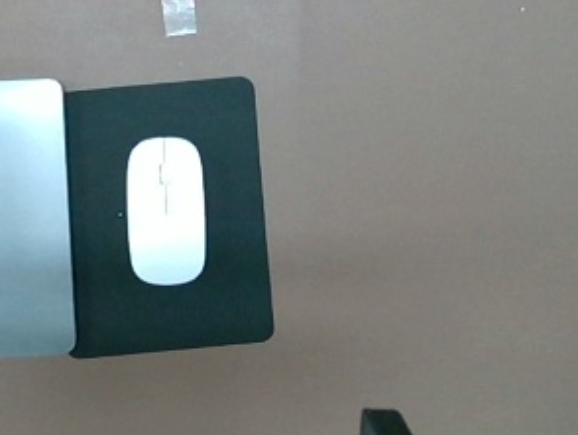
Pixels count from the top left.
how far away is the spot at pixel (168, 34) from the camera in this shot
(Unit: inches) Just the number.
22.2
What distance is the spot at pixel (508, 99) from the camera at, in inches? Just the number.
24.1
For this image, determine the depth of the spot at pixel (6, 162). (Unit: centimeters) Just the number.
54.7
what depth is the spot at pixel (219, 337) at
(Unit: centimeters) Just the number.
60.3
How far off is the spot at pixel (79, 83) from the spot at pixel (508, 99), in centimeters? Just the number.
33.2
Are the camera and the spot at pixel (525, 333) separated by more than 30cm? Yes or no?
Yes.
